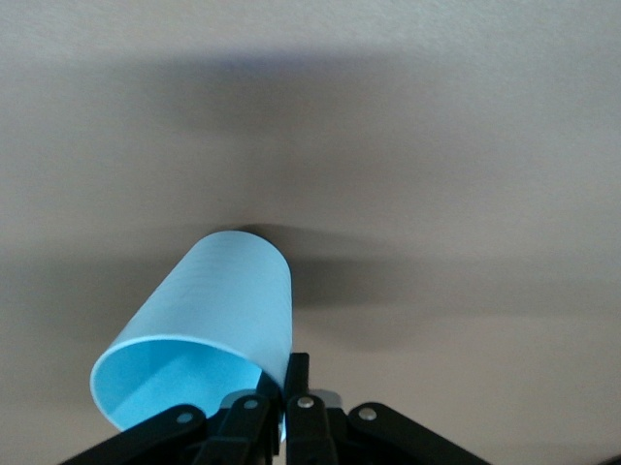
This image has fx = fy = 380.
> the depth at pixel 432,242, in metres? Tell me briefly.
Pixel 432,242 has a depth from the camera of 0.197 m.
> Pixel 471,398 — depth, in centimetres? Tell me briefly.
In this image, the depth of pixel 471,398 is roughly 24.7 cm.
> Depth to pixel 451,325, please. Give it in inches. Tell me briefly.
Pixel 451,325 sits 8.7 in from the camera.
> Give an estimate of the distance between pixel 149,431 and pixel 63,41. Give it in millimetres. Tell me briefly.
The Euclidean distance from pixel 149,431 to pixel 63,41 measures 169 mm.
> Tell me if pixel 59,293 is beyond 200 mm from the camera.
yes
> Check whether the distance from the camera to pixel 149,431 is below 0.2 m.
yes
